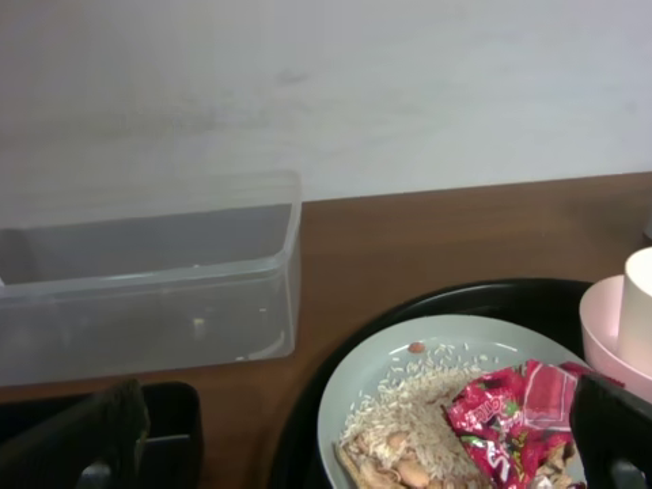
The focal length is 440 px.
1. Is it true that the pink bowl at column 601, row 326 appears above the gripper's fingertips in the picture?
yes
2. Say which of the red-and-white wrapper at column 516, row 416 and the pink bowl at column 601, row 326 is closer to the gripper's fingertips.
red-and-white wrapper
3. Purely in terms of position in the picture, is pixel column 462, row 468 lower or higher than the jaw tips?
lower
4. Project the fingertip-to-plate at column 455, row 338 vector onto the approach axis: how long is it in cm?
20.8
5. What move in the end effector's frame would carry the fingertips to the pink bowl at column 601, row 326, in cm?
16.8 to the right / 11.6 down / 18.3 forward
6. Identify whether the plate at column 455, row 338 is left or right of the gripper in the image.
right
